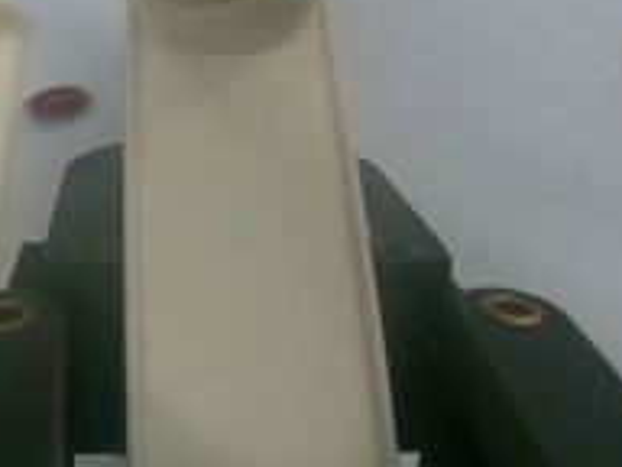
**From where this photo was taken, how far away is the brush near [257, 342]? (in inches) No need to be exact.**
3 inches

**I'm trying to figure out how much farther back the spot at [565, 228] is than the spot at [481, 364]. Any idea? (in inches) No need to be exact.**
5 inches

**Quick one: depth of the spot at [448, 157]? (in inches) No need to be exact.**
8 inches

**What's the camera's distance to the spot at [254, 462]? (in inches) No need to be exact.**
3 inches

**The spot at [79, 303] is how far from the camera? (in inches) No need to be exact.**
3 inches

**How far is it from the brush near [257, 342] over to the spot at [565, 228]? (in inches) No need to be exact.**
5 inches

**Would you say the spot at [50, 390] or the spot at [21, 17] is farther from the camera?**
The spot at [21, 17]

